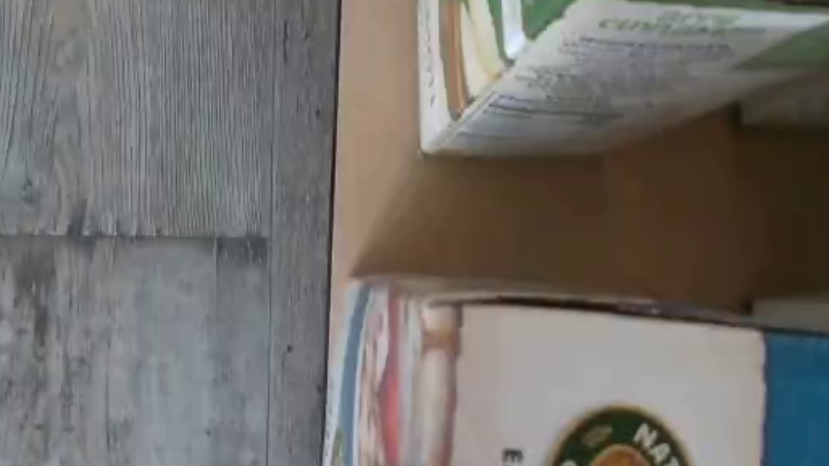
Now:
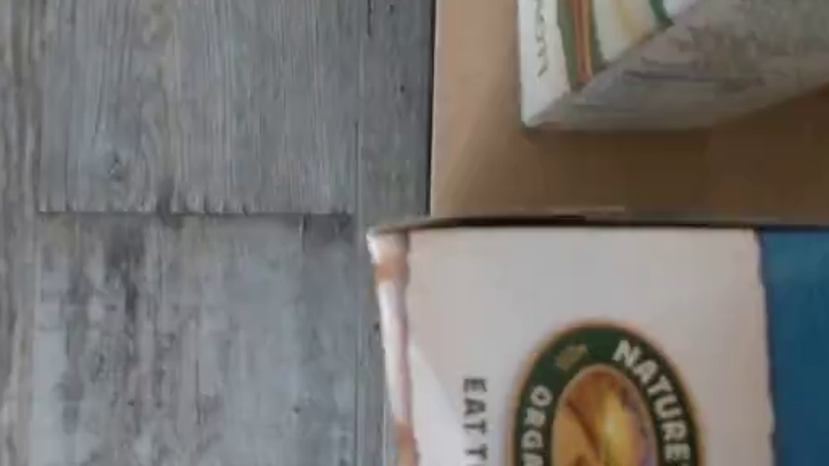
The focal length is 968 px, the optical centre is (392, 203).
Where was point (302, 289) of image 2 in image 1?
[215, 312]
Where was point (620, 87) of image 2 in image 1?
[492, 119]
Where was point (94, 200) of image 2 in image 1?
[4, 224]
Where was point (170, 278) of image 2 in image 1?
[81, 301]
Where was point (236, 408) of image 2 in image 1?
[147, 431]
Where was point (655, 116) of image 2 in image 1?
[542, 146]
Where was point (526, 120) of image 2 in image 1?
[425, 146]
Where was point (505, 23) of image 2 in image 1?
[406, 53]
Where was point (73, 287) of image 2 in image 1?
out of view
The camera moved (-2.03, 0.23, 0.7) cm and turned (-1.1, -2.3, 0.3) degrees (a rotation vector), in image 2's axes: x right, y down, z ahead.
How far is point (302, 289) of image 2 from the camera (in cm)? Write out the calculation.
In image 1: (215, 312)
Lens distortion: small
With the camera's turn undone = (215, 312) rotated by (1.1, 2.3, -0.3) degrees = (256, 293)
Disparity in x = 256 - 302 = -46 px
Pixels from centre = 256 - 392 = -136 px
Depth = (focal length * move right - pixels from centre * move ahead) / disparity = (968 * (-2.03) - (-136) * 0.7) / (-46) = (-1965.04 - (-95.2)) / (-46) = -1869.84 / (-46) = 40.6 cm
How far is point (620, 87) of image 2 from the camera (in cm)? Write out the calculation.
In image 1: (492, 119)
Lens distortion: small
With the camera's turn undone = (492, 119) rotated by (1.1, 2.3, -0.3) degrees = (531, 99)
Disparity in x = 531 - 620 = -89 px
Pixels from centre = 531 - 392 = 139 px
Depth = (focal length * move right - pixels from centre * move ahead) / disparity = (968 * (-2.03) - 139 * 0.7) / (-89) = (-1965.04 - 97.3) / (-89) = -2062.34 / (-89) = 23.2 cm
